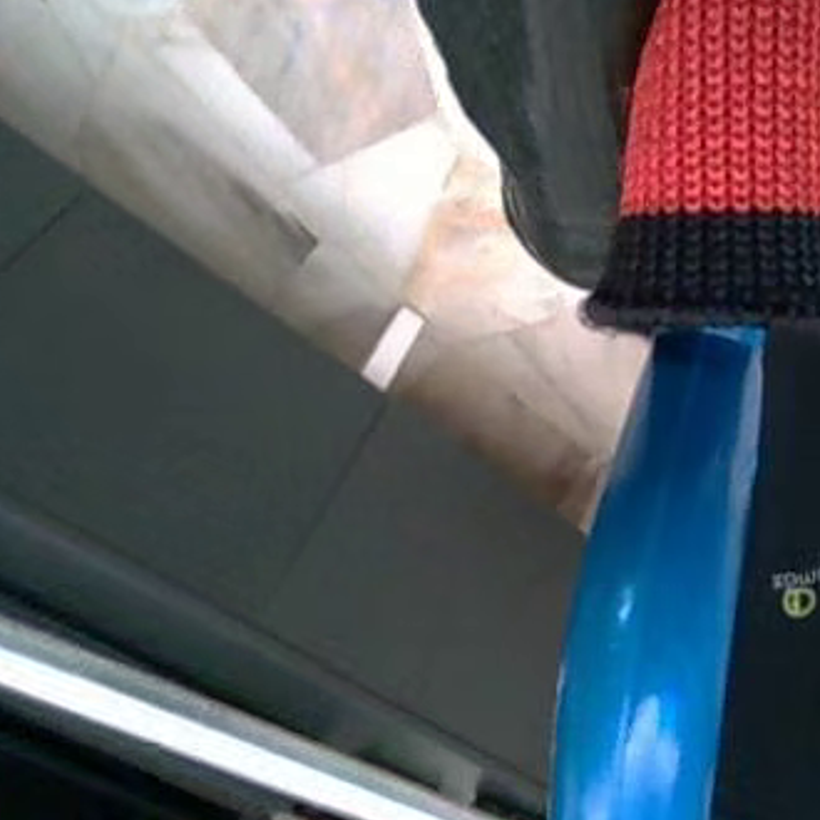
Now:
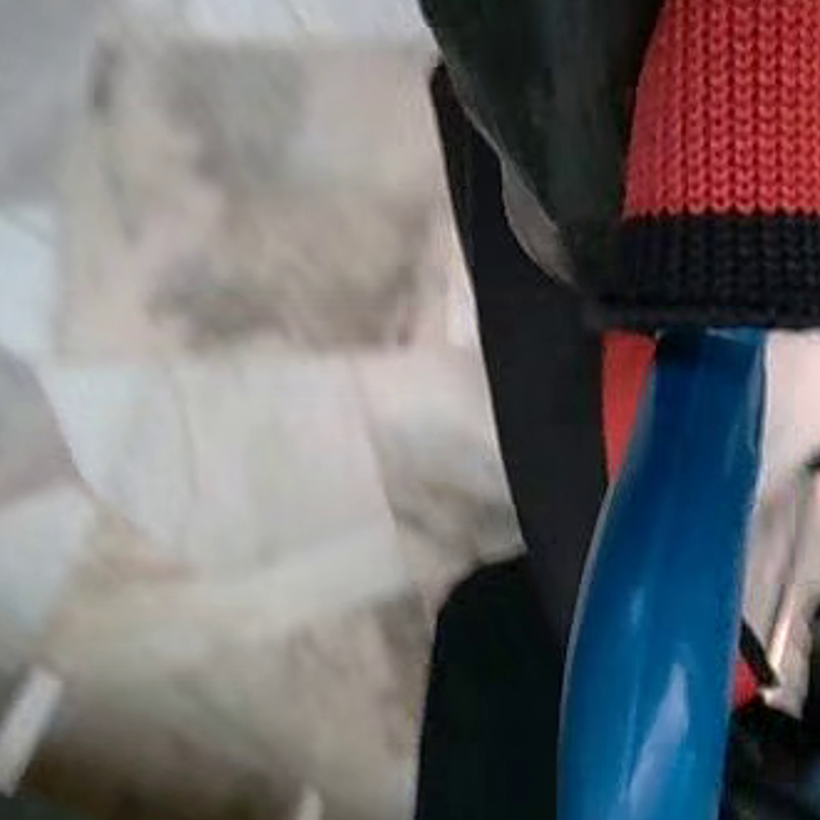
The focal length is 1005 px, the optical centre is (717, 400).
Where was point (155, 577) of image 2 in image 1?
[500, 226]
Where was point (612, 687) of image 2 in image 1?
on the gripper
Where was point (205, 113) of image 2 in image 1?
out of view
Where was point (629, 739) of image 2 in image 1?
moved
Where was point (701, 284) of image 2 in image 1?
on the gripper
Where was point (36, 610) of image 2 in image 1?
[403, 246]
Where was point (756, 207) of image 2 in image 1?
moved
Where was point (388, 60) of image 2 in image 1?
out of view
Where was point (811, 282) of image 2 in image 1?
on the gripper
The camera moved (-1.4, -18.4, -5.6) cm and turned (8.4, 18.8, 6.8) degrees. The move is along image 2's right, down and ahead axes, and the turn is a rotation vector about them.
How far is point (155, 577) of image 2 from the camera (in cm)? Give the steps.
In image 1: (500, 226)
Lens distortion: small
Without the rotation = (500, 226) rotated by (-8.4, -18.8, -6.8) degrees = (106, 414)
Shift in y = 414 − 577 = -163 px
Pixels from centre = 414 − 400 = 14 px
Depth = (focal length × move down − pixels from centre × move ahead) ÷ shift = (1005 × (-18.4) − 14 × (-5.6)) ÷ (-163) = (-18492 − (-78.4)) ÷ (-163) = -18413.6 ÷ (-163) = 113.0 cm
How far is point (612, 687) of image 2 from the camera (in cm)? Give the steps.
In image 1: it moves with the camera, so can't triangulate
Estimated depth ≈ 7.6 cm
